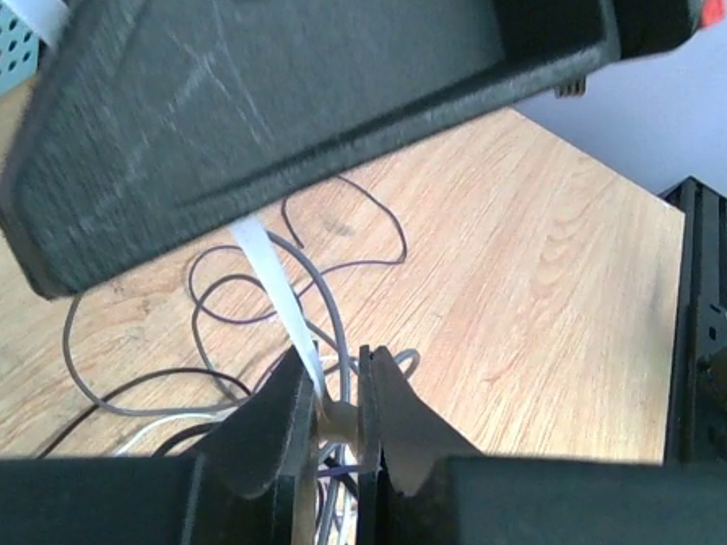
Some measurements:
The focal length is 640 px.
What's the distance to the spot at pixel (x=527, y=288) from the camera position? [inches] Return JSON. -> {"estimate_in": 19.6}
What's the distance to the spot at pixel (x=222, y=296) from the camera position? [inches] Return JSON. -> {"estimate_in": 15.1}
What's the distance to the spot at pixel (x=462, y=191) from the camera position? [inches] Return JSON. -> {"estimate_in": 21.6}
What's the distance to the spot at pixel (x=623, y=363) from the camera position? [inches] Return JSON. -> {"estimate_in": 19.1}
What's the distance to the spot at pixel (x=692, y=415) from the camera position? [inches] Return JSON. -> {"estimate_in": 18.1}
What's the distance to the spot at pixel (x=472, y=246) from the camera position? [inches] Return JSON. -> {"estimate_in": 19.9}
